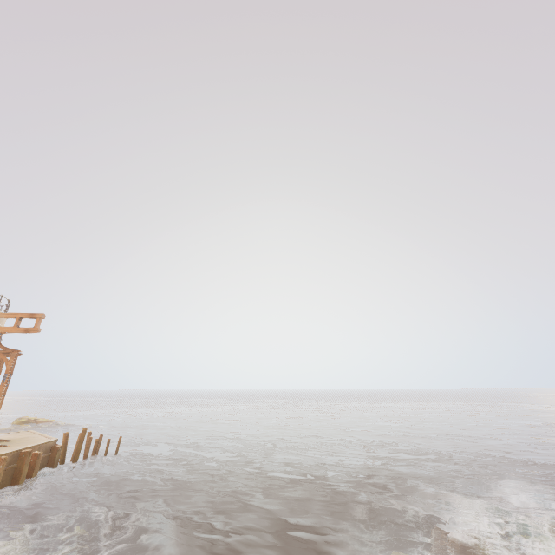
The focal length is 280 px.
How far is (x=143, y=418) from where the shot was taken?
53.1m

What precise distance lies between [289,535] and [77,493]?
12.3 m

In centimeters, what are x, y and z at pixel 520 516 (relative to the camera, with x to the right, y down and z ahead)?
(1066, 1047, 1216)

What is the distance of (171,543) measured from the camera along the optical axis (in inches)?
402

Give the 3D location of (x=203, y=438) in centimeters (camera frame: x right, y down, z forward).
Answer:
(-844, 1831, 3158)

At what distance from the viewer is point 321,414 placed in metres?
59.8

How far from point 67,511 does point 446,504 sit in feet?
59.1

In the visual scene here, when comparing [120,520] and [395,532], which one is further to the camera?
[120,520]

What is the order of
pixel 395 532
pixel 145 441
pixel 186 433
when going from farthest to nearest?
1. pixel 186 433
2. pixel 145 441
3. pixel 395 532

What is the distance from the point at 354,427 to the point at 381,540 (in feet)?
104

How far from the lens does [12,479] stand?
45.2ft

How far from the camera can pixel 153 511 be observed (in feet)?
42.3

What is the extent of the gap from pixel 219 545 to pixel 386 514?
740cm

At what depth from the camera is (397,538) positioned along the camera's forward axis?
34.2 ft

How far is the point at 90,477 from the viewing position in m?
17.9

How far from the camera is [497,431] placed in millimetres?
35250

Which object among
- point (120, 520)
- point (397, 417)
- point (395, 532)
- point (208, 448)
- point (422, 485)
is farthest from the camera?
point (397, 417)

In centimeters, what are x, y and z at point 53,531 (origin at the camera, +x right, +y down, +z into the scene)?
(-899, 1018, 1113)

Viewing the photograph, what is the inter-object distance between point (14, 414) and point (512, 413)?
364 feet

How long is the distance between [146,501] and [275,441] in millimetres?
17647

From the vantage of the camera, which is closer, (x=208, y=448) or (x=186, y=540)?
(x=186, y=540)

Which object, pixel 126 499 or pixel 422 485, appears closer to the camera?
pixel 126 499

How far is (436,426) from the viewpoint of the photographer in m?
40.2
